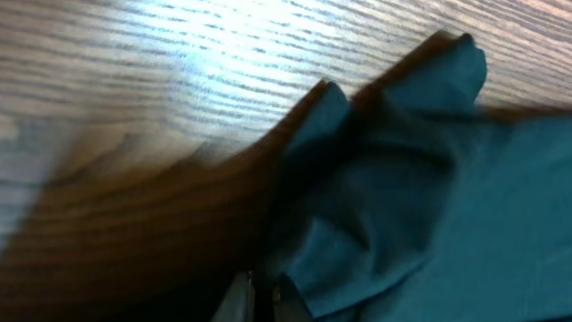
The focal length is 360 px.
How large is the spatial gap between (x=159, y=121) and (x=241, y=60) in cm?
3.9

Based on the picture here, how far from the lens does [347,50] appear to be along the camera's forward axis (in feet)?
0.508

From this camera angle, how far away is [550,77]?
0.692 feet

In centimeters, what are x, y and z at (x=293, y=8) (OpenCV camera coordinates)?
(0.3, -5.9, 13.9)

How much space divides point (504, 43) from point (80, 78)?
7.71 inches

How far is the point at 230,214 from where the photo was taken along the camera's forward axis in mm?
164

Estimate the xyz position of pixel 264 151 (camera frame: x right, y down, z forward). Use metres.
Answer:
(-0.009, -0.004, 0.158)

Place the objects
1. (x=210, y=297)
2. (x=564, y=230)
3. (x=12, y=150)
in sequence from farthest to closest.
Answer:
(x=564, y=230), (x=210, y=297), (x=12, y=150)

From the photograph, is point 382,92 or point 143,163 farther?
point 382,92

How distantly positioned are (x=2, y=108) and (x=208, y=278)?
0.111 metres

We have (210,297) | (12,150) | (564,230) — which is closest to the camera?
(12,150)

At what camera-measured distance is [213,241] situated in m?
0.166

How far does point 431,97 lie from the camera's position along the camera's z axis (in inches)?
6.88

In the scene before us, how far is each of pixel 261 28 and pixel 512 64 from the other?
141 mm

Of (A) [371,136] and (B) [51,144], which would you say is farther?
(A) [371,136]

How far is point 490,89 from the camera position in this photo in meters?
0.197

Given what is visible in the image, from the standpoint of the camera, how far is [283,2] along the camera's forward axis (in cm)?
13.7

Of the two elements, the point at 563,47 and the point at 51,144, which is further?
the point at 563,47

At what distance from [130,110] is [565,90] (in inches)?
9.47

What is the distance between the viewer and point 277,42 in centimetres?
14.2

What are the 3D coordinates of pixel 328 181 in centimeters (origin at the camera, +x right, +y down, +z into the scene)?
(1.9, 0.9, 16.8)

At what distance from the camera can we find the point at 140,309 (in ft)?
0.544

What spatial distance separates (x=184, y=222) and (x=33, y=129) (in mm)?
69
